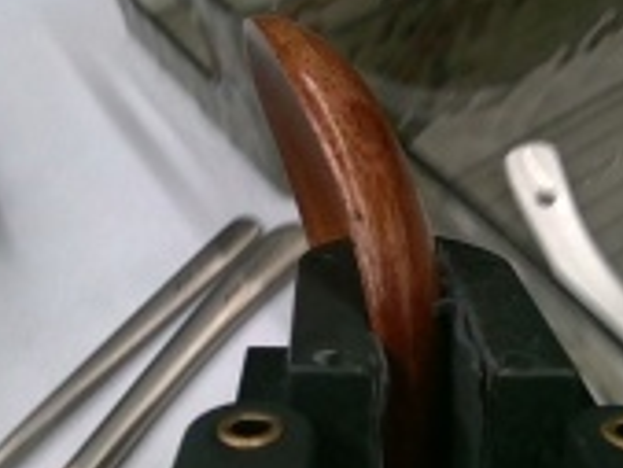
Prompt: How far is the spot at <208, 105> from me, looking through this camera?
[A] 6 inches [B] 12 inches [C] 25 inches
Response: [B] 12 inches

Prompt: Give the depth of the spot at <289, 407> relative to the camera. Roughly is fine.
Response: 3 inches

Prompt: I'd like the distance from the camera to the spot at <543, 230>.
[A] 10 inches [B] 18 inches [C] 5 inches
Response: [A] 10 inches

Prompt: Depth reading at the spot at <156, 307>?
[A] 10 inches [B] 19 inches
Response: [A] 10 inches

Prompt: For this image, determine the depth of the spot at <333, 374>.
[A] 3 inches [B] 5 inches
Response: [A] 3 inches

